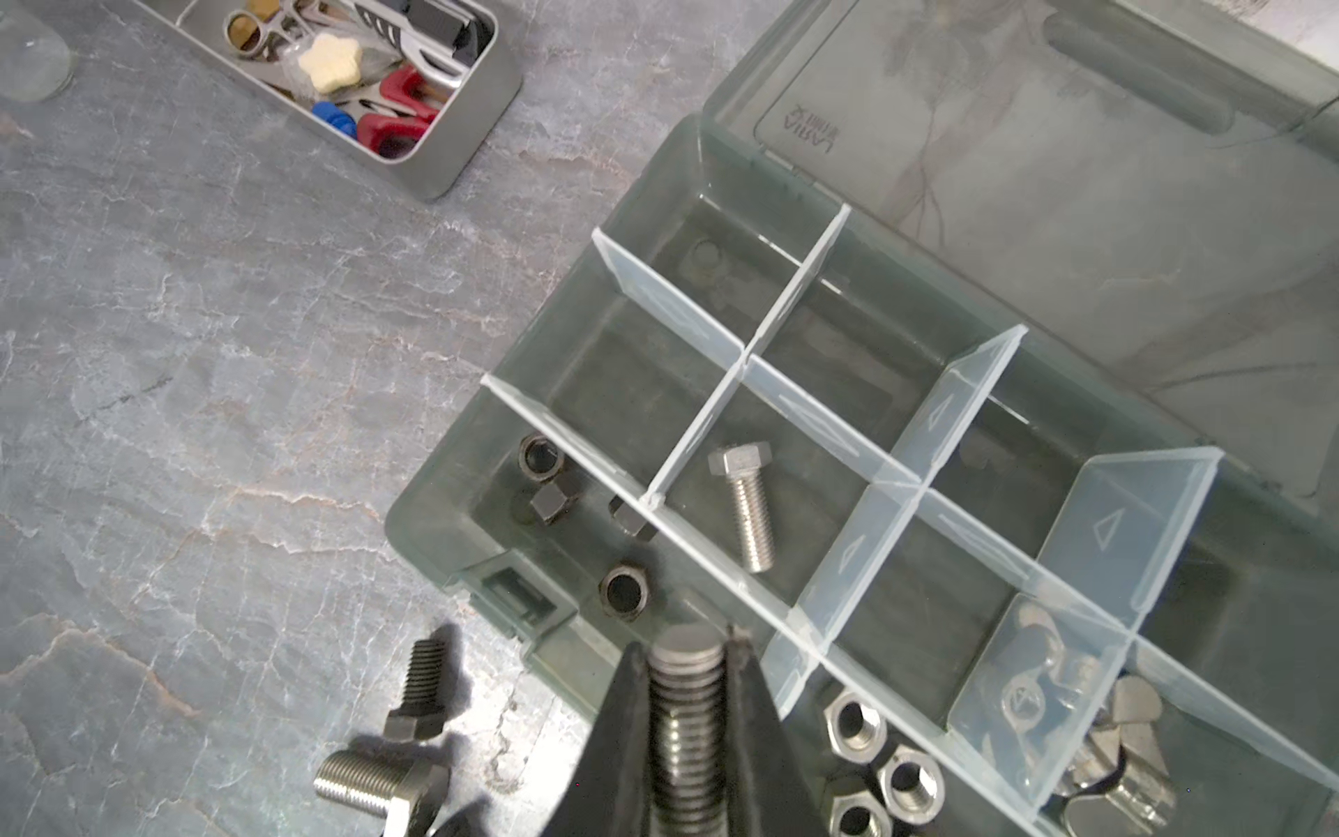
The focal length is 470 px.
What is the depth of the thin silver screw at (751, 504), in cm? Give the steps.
True size ≈ 5.0 cm
Opposite edges: (736, 446), (769, 568)
Size in pixels = √((769 - 736)² + (568 - 446)²) = 126 px
Depth = focal length × true size / size in pixels = 470 × 5.0 / 126 = 18.7 cm
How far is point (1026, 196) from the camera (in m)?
0.23
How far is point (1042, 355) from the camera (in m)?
0.17
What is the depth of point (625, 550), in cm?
21.0
